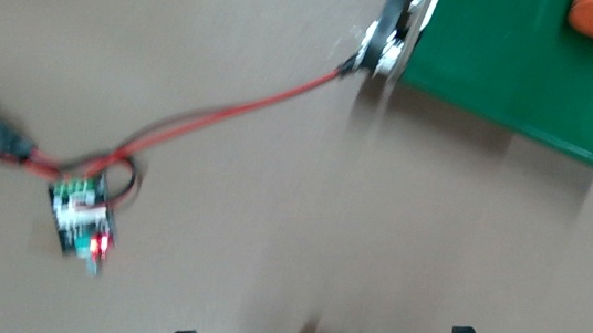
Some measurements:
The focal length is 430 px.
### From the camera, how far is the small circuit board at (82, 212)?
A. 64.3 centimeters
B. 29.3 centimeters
B

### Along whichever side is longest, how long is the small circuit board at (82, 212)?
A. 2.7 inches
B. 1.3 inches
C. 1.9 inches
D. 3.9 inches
A

